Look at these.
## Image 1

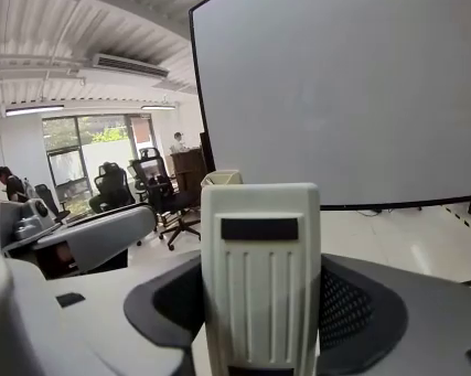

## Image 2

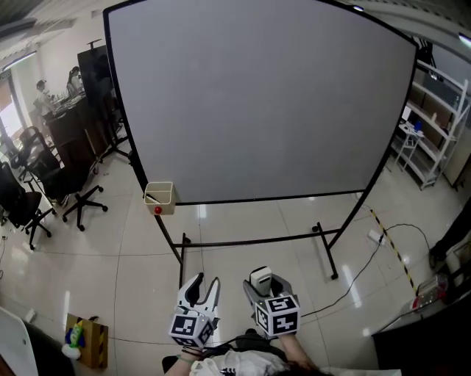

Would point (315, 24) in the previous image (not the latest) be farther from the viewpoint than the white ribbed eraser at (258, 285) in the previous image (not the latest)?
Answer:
Yes.
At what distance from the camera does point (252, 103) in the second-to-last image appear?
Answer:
49.9cm.
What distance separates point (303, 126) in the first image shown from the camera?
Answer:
Estimated at 43.7cm.
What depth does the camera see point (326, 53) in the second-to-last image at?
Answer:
Approximately 32.3cm.
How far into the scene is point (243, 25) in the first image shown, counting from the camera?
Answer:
That's 40.8cm.
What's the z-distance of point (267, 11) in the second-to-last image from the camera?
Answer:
34.8cm or so.
